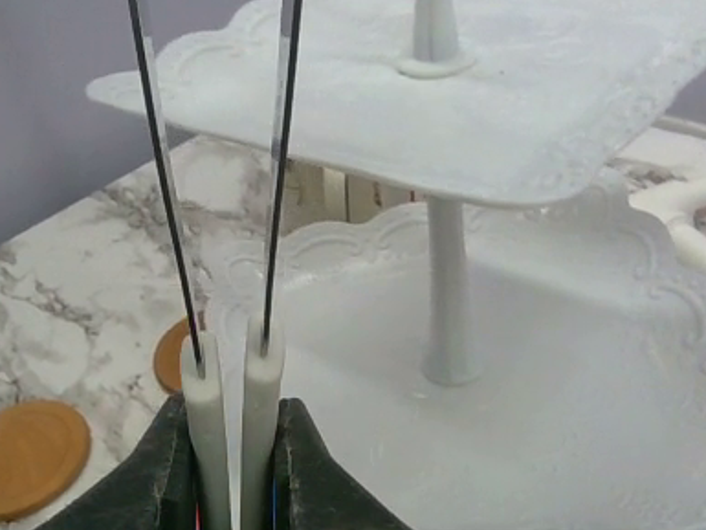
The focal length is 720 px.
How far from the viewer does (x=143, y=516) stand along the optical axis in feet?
0.273

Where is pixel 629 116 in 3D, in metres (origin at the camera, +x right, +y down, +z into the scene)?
(0.059, -0.032, 0.165)

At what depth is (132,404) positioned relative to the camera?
1.503 feet

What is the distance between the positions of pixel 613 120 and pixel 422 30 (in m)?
0.065

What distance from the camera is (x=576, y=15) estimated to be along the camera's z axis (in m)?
0.208

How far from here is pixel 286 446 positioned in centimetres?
11.2

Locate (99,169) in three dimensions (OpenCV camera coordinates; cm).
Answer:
(-26.1, -9.9, 72.7)

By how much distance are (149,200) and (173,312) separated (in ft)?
0.560

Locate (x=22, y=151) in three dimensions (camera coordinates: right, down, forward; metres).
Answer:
(-0.311, -0.108, 0.657)

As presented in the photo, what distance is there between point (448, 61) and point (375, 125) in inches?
1.37

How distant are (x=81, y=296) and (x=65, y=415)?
135mm

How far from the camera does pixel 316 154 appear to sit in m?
0.177

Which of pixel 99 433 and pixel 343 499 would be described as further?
pixel 99 433

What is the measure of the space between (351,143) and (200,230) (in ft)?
1.488

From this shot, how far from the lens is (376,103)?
0.195 metres

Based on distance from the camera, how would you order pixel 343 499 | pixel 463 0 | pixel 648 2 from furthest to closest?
1. pixel 463 0
2. pixel 648 2
3. pixel 343 499

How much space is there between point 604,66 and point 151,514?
6.05 inches

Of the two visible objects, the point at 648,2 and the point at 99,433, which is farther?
the point at 99,433

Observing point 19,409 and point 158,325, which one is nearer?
point 19,409

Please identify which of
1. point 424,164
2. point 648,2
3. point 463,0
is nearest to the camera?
point 424,164

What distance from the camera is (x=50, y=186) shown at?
690 mm

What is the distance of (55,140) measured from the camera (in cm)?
68.0

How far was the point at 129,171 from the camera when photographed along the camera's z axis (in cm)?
75.4
